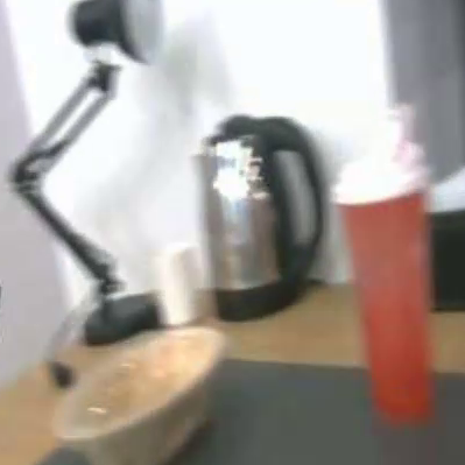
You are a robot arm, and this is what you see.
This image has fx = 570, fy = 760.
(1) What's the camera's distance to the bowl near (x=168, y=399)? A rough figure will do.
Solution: About 548 mm
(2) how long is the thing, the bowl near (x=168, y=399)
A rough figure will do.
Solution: About 193 mm
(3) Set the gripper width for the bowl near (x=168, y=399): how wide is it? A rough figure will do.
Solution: About 130 mm
